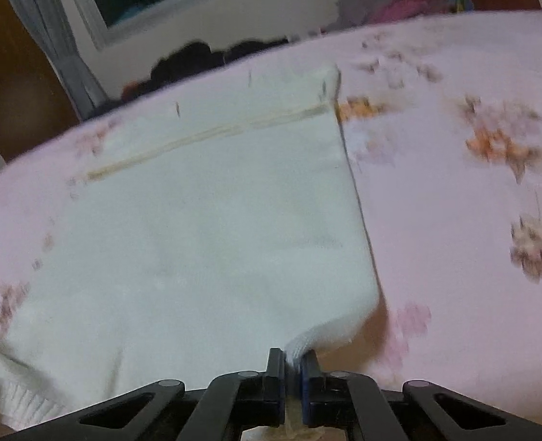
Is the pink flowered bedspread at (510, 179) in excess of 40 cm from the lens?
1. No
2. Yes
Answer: 1. No
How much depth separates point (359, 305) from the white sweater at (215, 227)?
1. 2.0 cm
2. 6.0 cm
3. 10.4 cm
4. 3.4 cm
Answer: 3. 10.4 cm
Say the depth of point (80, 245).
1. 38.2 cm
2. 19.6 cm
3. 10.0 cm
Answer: 1. 38.2 cm
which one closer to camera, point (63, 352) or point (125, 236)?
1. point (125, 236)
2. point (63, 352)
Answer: 2. point (63, 352)
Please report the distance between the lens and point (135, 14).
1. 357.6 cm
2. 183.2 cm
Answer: 2. 183.2 cm
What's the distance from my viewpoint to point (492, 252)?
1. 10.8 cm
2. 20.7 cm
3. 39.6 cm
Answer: 2. 20.7 cm
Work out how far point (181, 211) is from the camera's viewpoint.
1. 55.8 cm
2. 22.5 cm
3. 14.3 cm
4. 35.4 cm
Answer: 4. 35.4 cm
